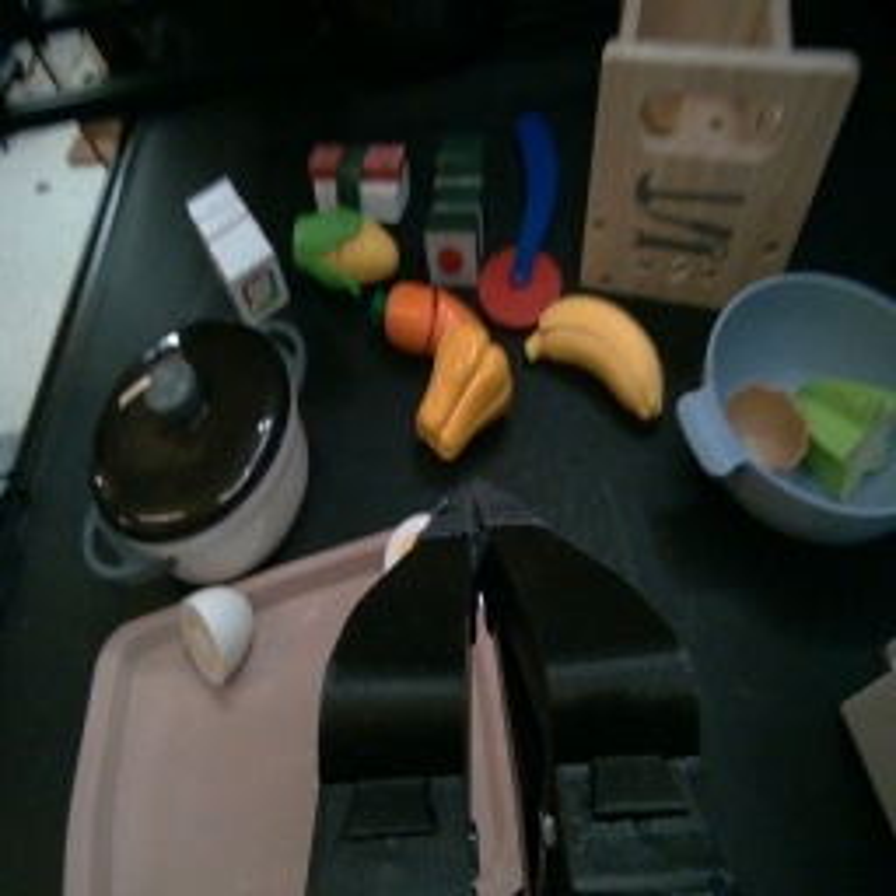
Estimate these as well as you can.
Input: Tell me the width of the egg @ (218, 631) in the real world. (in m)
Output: About 0.036 metres.
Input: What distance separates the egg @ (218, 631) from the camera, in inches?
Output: About 10.9 inches.
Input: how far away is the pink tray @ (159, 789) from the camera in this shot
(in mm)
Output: Roughly 271 millimetres.
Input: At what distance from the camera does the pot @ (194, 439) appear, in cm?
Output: I'd say 28.7 centimetres.
